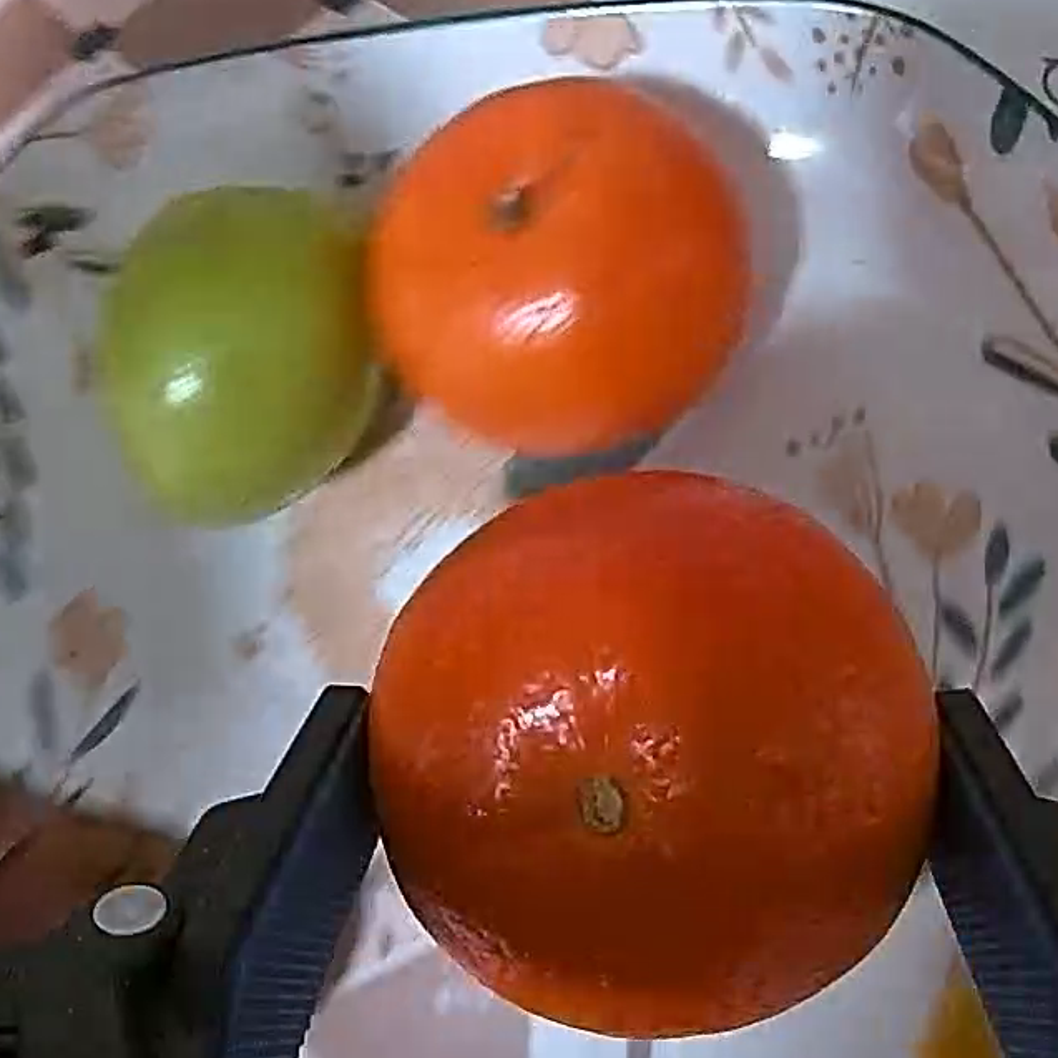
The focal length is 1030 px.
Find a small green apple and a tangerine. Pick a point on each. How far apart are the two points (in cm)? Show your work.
Small green apple: pixel (238, 351), depth ≈ 15.5 cm
Tangerine: pixel (562, 261), depth ≈ 14.3 cm
Gap across the image ≈ 5.4 cm
Depth gap = 15.5 - 14.3 = 1.2 cm
Total distance = sqrt(gap across the image^2 + depth gap^2) = sqrt(5.4^2 + 1.2^2) = 5.5 cm
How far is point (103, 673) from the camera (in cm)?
19.7
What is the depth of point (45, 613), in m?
0.202
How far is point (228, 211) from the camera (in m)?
0.157
